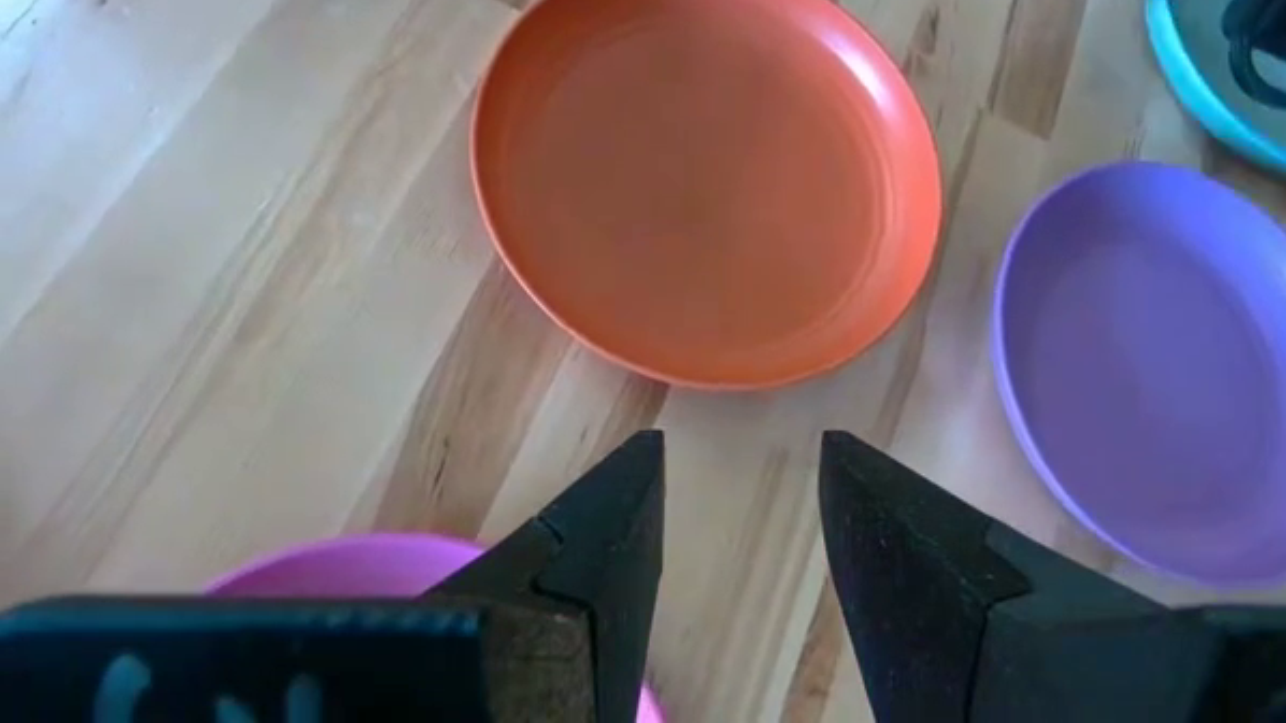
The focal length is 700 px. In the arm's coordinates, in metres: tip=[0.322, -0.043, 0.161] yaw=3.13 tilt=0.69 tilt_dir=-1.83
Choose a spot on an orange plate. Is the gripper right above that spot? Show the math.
Orange plate: pixel (710, 186)
Going straight down, the gripper lands at: (626, 527)
Error right in the image ≈ 0.032 m
Error up in the image ≈ 0.146 m
Image right, in the arm's axes = (cos(yaw), sin(yaw)) = (cos(3.13), sin(3.13)) = (-1.000, 0.012)
Image up, in the arm's axes = (-sin(yaw), cos(yaw)) = (-0.012, -1.000)
Move = error right × image right + error up × image up = 0.032 × (-1.000, 0.012) + 0.146 × (-0.012, -1.000) = (-0.034, -0.146) m
Goal = tip + move = (0.322, -0.043) + (-0.034, -0.146) = (0.288, -0.189) m
Length of the move = √((-0.034)² + (-0.146)²) = 0.150 m
Lined up (within 0.02 m)? 0.150 ≥ 0.02, so no
